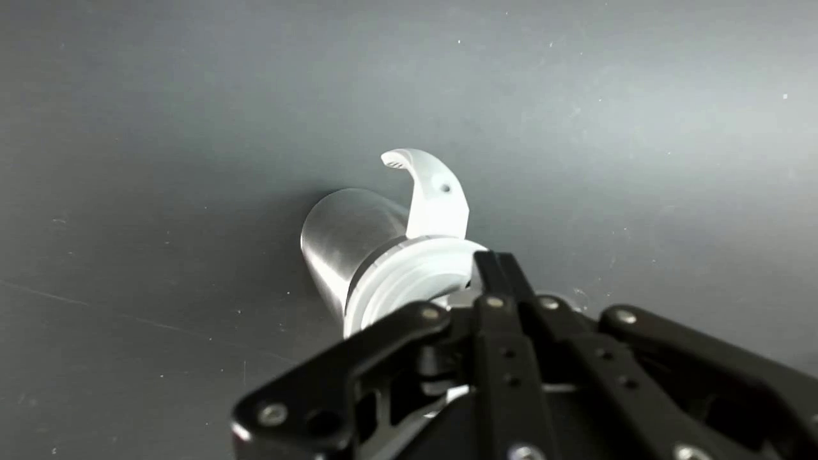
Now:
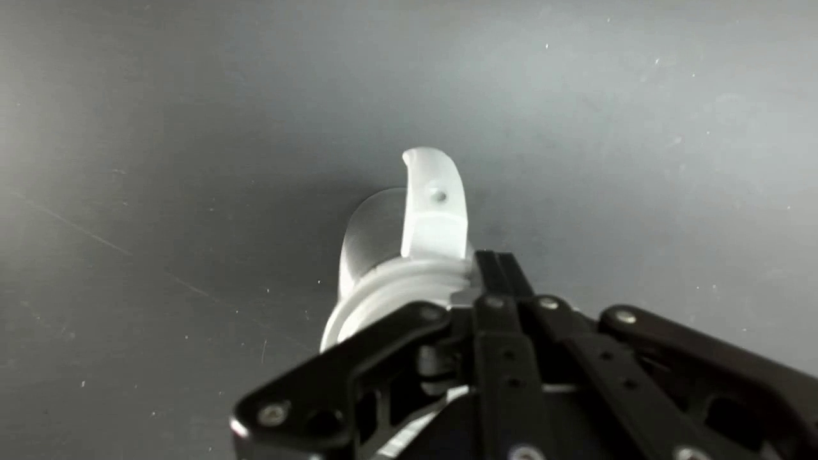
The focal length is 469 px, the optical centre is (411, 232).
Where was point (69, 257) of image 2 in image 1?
[16, 320]
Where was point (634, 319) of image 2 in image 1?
on the gripper
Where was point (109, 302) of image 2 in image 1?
[70, 358]
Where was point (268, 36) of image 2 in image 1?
[197, 63]
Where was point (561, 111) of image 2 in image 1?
[480, 98]
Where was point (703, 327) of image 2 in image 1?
[624, 264]
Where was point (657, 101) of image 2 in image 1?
[556, 78]
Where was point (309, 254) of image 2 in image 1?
[274, 268]
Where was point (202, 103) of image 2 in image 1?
[138, 138]
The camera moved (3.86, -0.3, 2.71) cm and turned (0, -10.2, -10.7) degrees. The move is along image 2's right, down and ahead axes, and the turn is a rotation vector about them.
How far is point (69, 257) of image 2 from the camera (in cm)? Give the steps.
Match in image 1: (16, 320)
Lens distortion: small
Without the rotation = (16, 320) rotated by (0, 10.2, 10.7) degrees = (133, 251)
Shift in x = 133 - 69 = 64 px
Pixels from centre = 133 - 411 = -278 px
Depth = (focal length * move right - pixels from centre * move ahead) / shift = (469 * 3.86 - (-278) * 2.71) / 64 = (1810.34 - (-753.38)) / 64 = 2563.72 / 64 = 40.1 cm
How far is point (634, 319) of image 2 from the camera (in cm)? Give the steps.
Match in image 1: it moves with the camera, so can't triangulate
Depth by eye ~ 11.9 cm
